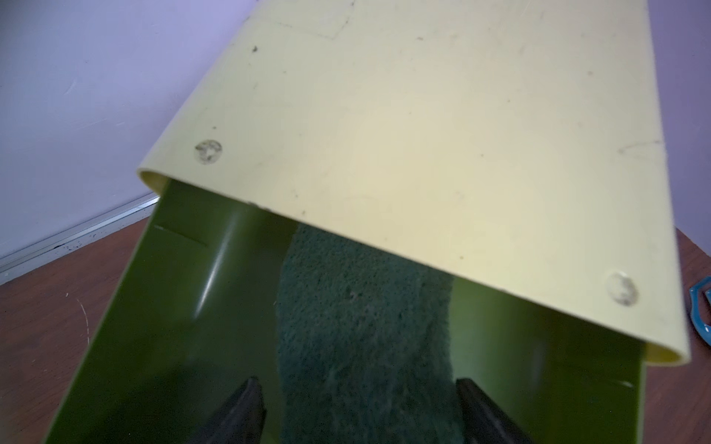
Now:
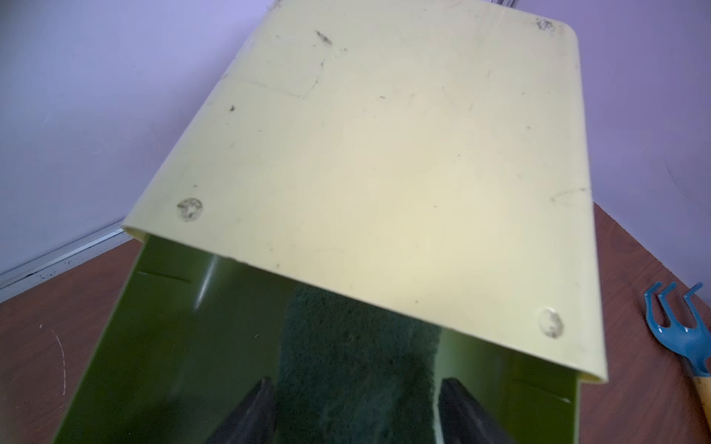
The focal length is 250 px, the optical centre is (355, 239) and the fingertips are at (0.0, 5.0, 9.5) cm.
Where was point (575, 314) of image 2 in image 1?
[652, 280]
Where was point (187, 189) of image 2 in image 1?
[206, 130]
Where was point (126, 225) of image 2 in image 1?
[142, 167]
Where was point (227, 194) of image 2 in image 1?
[252, 137]
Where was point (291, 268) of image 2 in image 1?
[319, 216]
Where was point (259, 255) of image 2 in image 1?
[283, 201]
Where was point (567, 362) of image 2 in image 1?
[643, 334]
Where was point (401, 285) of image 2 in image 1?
[443, 239]
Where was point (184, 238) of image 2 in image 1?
[202, 182]
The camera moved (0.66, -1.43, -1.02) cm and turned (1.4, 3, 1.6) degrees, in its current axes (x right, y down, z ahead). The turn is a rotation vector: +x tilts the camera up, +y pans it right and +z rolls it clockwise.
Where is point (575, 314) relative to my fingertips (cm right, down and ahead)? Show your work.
Match in image 1: (652, 280)
Lens distortion: small
Corrected for the turn = (652, 280) rotated by (-1.4, -3, -1.6) degrees = (624, 276)
Parallax in x = 624 − 575 = 49 px
Pixels from centre = 624 − 355 = 269 px
Depth = (focal length × move right − pixels from centre × move ahead) ÷ parallax = (250 × 0.66 − 269 × (-1.02)) ÷ 49 = (165 − (-274.38)) ÷ 49 = 439.38 ÷ 49 = 9.0 cm
Right of the camera ≈ 7.9 cm
Down from the camera ≈ 2.5 cm
Offset = (right, down, depth) − fingertips = (7.9, 2.5, 9.0) − (0.0, 5.0, 9.5) = (7.9, -2.5, -0.5) cm
Would closing now pinch that exact spot? no
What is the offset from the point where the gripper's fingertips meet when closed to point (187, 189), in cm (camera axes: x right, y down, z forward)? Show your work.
Match in image 1: (206, 130)
Lens distortion: small
Corrected for the turn = (206, 130) rotated by (-1.4, -3, -1.6) degrees = (186, 138)
Parallax in y = 138 − 189 = -51 px
Pixels from centre = 138 − 239 = -101 px
Depth = (focal length × move down − pixels from centre × move ahead) ÷ parallax = (250 × (-1.43) − (-101) × (-1.02)) ÷ (-51) = (-357.5 − 103.02) ÷ (-51) = -460.52 ÷ (-51) = 9.0 cm
Right of the camera = (x − centre x) × depth ÷ focal length = (187 − 355) × 9.0 ÷ 250 = -6.0 cm
Down from the camera = (y − centre y) × depth ÷ focal length = (189 − 239) × 9.0 ÷ 250 = -1.8 cm
Offset = (right, down, depth) − fingertips = (-6.0, -1.8, 9.0) − (0.0, 5.0, 9.5) = (-6.0, -6.8, -0.5) cm
Would closing now pinch that exact spot? no
